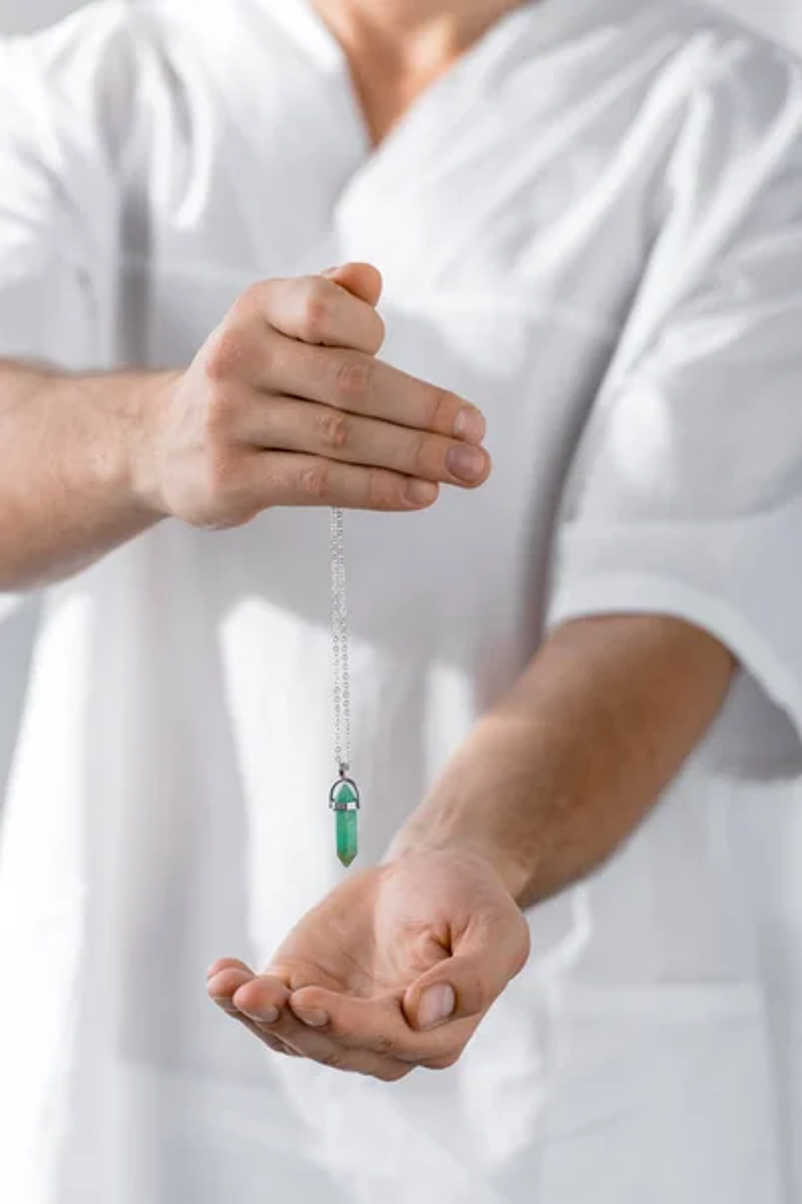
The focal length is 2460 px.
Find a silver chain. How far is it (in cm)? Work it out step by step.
Pixel: (339, 643)
Edge pixels: (335, 508), (343, 775)
Apparent span = √((343 - 335)² + (775 - 508)²) = 267 px
Actual span ≈ 13.8 cm
Distance from the camera = focal length × actual span / apparent span = 2460 × 13.8 / 267 = 127.1 cm
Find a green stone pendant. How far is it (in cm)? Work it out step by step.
Pixel: (345, 819)
Edge pixels: (343, 777), (347, 865)
Apparent span = √((347 - 343)² + (865 - 777)²) = 88 px
Actual span ≈ 4.1 cm
Distance from the camera = focal length × actual span / apparent span = 2460 × 4.1 / 88 = 114.6 cm
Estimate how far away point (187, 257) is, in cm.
129.8
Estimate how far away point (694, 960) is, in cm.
131.0
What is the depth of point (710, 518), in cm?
126.3
